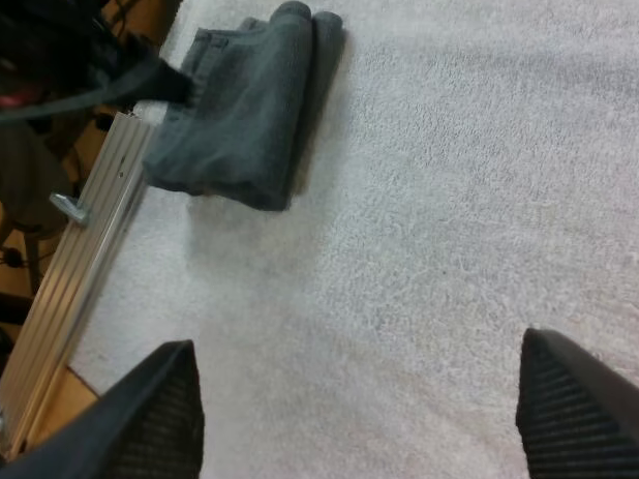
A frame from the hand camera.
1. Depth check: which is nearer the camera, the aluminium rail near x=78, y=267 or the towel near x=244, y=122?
The towel.
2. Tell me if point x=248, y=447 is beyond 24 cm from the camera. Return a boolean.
True
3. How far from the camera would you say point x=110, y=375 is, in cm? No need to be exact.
~59 cm.
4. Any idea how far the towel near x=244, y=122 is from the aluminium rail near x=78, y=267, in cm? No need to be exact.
~27 cm.
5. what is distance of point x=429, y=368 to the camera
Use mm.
~391 mm.
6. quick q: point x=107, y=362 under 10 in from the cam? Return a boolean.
False
